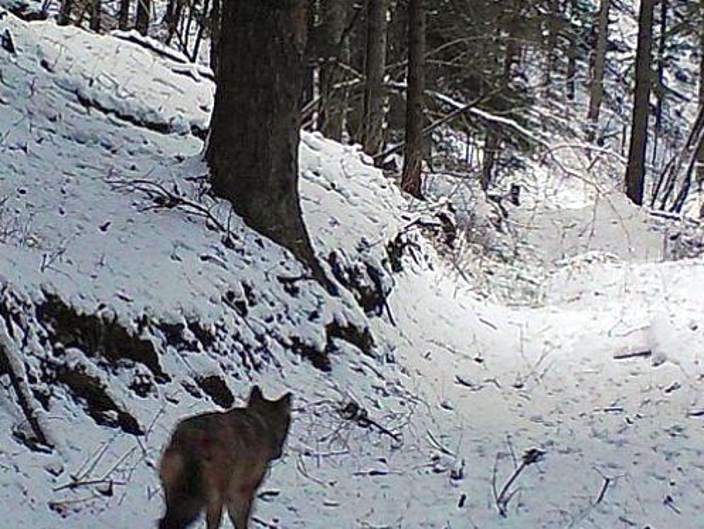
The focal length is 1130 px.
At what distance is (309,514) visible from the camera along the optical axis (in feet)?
21.5

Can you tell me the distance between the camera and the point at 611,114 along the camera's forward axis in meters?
52.6

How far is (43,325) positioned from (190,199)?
289 cm

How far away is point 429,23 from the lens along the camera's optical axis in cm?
2518

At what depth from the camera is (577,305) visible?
14869mm

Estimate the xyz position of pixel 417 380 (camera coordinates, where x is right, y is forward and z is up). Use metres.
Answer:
(0.55, 10.27, -1.02)

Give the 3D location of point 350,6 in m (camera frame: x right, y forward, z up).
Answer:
(-0.05, 24.40, 5.57)

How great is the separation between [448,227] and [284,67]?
6.98 m

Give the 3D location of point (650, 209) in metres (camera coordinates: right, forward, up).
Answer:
(8.76, 35.10, 1.69)

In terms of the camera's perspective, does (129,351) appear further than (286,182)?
No

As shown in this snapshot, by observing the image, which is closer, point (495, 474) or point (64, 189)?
point (495, 474)

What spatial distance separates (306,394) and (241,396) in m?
0.78

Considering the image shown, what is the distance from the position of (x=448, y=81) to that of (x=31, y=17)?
13.1 meters

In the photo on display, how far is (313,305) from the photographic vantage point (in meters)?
9.80

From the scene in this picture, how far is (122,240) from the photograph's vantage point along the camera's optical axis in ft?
27.9

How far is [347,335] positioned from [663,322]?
3239 millimetres

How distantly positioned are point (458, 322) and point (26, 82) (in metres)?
5.36

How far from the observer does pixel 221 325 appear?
27.9 ft

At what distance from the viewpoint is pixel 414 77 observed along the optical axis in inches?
680

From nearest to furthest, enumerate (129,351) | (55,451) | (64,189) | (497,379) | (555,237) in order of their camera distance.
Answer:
(55,451)
(129,351)
(64,189)
(497,379)
(555,237)

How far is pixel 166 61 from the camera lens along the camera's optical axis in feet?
46.1

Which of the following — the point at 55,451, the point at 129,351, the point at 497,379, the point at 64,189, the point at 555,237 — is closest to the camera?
the point at 55,451

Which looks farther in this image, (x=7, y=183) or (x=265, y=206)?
(x=265, y=206)
